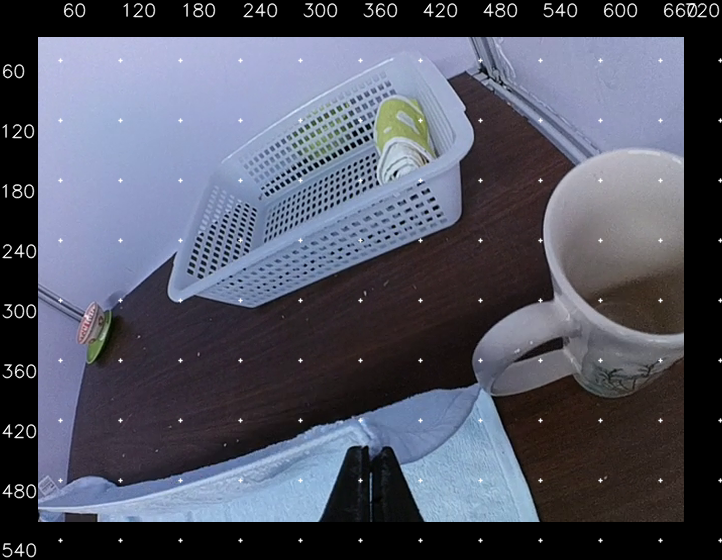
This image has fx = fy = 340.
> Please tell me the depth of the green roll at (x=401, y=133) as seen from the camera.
About 0.324 m.
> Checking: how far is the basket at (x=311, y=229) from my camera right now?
Close to 0.255 m.
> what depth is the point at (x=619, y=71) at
Depth: 0.211 m.
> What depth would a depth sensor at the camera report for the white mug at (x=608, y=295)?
That's 0.200 m.
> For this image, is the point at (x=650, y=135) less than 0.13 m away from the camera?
no
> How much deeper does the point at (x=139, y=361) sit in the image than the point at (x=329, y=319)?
Roughly 0.172 m.
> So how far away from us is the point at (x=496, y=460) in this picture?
About 0.200 m.
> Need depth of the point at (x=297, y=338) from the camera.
The camera is 0.352 m from the point at (x=297, y=338).
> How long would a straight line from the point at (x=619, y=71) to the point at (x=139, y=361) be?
~0.789 m
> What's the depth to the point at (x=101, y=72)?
Roughly 0.370 m.
